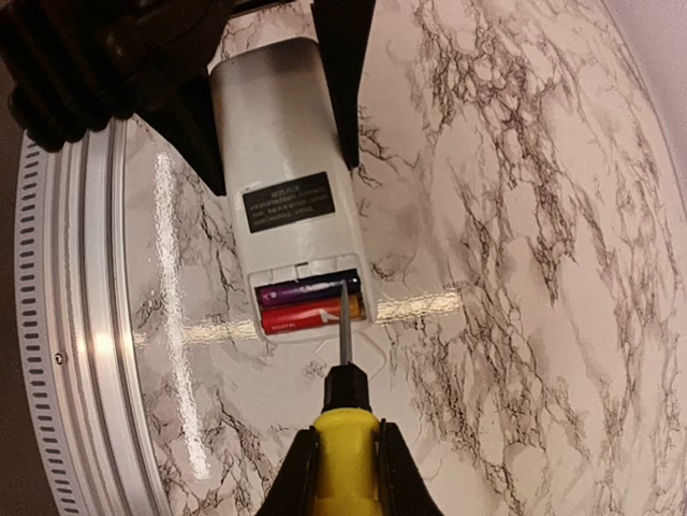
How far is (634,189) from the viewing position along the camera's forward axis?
0.362 m

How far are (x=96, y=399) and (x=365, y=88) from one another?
1.209 feet

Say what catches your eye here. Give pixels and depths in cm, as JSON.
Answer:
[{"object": "dark battery", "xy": [306, 290], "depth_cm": 15.4}, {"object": "red battery", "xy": [306, 315], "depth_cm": 15.6}, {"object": "yellow-handled screwdriver", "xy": [344, 452], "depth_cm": 8.0}]

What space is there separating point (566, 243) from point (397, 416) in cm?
24.1

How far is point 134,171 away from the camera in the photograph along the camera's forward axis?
28.5cm

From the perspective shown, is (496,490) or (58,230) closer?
(58,230)

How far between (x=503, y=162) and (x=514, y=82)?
0.110 meters

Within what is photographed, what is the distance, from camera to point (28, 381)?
0.244 meters

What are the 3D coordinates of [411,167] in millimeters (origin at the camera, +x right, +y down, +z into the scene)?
(68, -78, 318)

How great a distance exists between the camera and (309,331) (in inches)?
6.17

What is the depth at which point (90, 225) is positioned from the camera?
10.75 inches

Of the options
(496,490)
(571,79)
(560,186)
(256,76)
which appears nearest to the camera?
(256,76)

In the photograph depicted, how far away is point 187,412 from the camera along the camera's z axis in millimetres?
265

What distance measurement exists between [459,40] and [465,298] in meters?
0.281

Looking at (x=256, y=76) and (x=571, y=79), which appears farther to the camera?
(x=571, y=79)

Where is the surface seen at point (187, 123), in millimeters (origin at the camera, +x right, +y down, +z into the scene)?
(-56, -50, 127)

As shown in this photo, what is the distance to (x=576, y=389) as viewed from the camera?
313mm

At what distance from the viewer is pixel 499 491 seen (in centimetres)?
28.8
